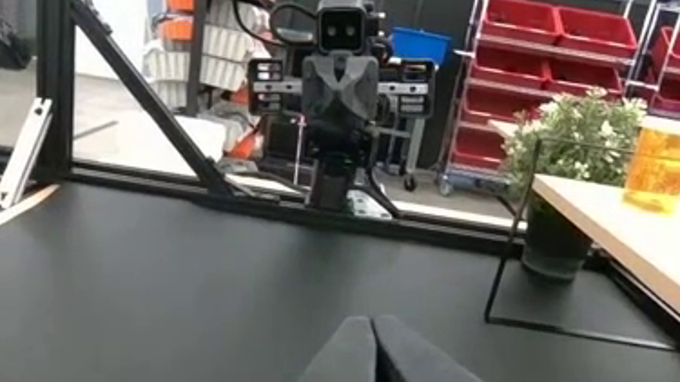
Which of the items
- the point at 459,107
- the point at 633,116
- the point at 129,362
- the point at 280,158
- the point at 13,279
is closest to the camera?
the point at 129,362

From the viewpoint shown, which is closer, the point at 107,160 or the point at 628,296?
the point at 628,296

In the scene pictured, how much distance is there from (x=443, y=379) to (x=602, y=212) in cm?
38.1

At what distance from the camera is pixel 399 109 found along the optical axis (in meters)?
0.593

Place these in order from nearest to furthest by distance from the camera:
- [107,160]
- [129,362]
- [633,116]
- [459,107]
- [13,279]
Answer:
[129,362]
[13,279]
[633,116]
[107,160]
[459,107]

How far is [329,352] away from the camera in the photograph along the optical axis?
86 millimetres

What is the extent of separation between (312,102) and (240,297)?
0.641ft

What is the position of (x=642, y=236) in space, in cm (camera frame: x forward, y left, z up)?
(37.4, -18.8, -2.9)

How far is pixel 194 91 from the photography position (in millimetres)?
2638

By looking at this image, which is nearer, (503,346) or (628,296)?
(503,346)

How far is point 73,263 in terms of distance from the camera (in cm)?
52.7

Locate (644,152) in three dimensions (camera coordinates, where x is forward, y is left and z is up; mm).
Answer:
(453, -227, 28)

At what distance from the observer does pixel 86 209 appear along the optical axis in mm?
663

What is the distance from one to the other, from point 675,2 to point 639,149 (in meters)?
4.481

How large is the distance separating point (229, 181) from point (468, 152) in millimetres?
3422

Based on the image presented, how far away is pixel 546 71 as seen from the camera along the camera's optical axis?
13.177 ft

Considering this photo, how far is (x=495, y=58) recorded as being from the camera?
4042mm

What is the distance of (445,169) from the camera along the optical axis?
13.179ft

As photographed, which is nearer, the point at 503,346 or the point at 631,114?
the point at 503,346

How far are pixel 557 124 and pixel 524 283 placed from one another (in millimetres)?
179

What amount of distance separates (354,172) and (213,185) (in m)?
0.182

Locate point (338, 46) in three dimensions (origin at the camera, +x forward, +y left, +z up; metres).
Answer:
(0.592, 0.003, 0.141)

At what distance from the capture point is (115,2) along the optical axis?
13.335 ft
